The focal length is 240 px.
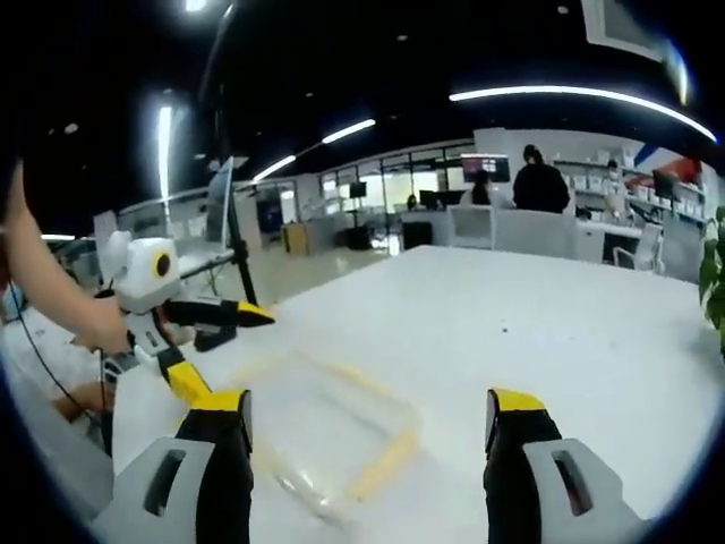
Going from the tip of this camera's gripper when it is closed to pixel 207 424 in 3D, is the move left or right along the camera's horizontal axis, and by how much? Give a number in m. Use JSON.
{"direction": "left", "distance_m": 0.071}

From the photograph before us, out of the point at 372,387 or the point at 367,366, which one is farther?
the point at 367,366

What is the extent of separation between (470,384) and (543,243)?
1.082 meters

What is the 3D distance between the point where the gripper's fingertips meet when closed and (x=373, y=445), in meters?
0.126

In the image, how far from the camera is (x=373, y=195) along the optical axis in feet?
16.819

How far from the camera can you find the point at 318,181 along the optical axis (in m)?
5.198

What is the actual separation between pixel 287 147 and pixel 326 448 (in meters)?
5.453

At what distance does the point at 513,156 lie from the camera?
3834mm

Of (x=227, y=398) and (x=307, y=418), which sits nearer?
(x=227, y=398)

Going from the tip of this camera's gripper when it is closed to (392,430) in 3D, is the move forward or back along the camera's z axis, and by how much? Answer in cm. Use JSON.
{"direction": "forward", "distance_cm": 8.3}

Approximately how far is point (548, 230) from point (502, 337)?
3.180 ft

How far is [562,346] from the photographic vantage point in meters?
0.268

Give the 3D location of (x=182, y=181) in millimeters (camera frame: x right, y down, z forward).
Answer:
(-3870, -2064, 3674)

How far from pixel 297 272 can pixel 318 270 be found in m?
0.350

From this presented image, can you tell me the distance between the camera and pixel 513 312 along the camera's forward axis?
39.8 cm

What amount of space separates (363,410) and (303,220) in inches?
204.24

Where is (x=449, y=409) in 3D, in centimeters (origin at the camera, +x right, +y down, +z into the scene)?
(9.1, 14.2, 22.4)

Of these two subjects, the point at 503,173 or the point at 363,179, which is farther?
the point at 363,179

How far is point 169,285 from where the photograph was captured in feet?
0.636

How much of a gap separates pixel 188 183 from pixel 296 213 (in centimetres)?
264.9

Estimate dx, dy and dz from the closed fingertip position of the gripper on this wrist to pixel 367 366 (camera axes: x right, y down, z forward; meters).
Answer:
(-0.009, 0.066, 0.192)

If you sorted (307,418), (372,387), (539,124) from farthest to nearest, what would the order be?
(539,124) > (372,387) > (307,418)

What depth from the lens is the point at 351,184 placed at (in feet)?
15.385

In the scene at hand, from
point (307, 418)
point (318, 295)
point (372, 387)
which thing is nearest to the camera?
point (307, 418)

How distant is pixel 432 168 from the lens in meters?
4.753

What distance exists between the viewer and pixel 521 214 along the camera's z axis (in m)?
1.016

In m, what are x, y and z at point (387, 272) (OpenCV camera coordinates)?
(0.068, -0.021, 0.740)
